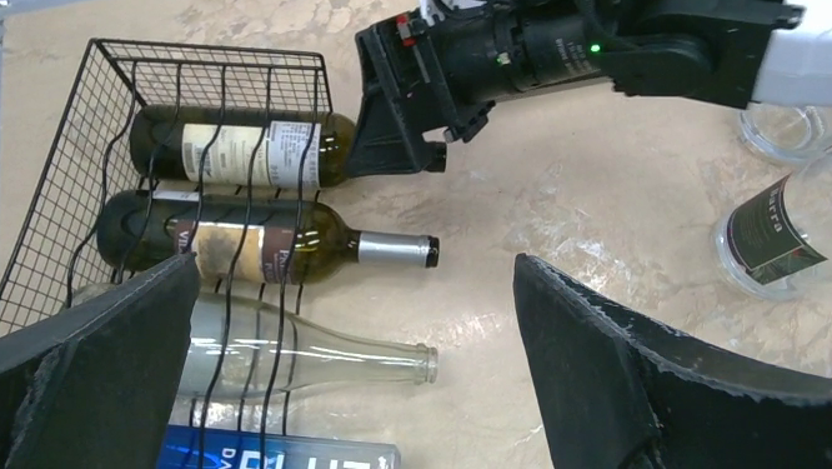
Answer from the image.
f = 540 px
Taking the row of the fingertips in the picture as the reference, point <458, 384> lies below it.
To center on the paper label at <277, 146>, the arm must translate left.
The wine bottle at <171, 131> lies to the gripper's left.
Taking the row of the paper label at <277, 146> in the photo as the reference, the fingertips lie below it.
